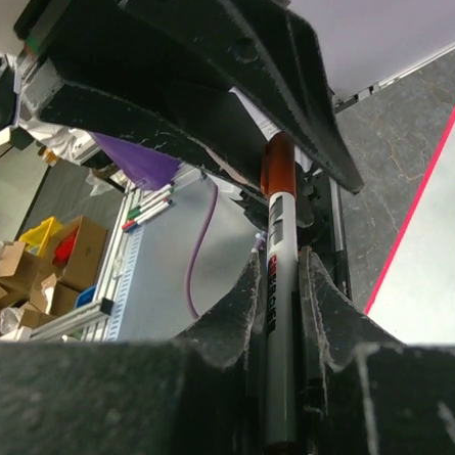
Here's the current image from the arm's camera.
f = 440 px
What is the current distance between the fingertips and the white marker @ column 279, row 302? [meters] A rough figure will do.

approx. 0.05 m

